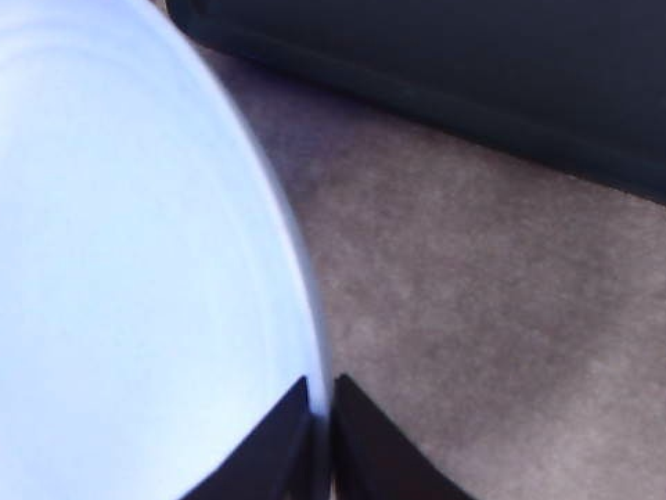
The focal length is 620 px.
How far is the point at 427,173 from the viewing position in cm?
23.7

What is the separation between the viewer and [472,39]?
237 mm

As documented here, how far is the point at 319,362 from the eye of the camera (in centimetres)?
10.6

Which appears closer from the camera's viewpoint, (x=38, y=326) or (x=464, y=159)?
(x=38, y=326)

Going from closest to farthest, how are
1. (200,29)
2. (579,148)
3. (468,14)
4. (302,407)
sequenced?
(302,407) → (579,148) → (468,14) → (200,29)

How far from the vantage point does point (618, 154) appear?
8.35 inches

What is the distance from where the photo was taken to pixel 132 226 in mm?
156

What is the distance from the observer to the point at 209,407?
146 millimetres

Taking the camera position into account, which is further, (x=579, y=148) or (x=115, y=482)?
(x=579, y=148)

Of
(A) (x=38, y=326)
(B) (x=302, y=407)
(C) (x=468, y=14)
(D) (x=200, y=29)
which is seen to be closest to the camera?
(B) (x=302, y=407)

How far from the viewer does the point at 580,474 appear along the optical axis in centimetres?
20.6

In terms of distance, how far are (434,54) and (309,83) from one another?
5.2 centimetres

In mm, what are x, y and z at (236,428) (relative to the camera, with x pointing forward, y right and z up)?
(141, -22, -40)

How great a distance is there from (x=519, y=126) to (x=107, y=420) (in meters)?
0.166

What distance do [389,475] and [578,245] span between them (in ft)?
0.515

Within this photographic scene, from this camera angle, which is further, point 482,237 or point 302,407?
point 482,237

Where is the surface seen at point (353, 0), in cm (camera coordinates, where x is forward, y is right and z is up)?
(25.6, 0.8, 10.2)

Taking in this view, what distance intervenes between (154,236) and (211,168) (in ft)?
0.081

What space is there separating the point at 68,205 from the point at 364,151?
119 mm

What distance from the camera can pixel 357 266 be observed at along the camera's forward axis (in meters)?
0.241

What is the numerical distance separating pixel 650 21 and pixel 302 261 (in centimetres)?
17.4

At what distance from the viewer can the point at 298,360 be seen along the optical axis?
130mm

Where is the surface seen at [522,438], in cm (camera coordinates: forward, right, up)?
(21.3, 6.4, -6.4)
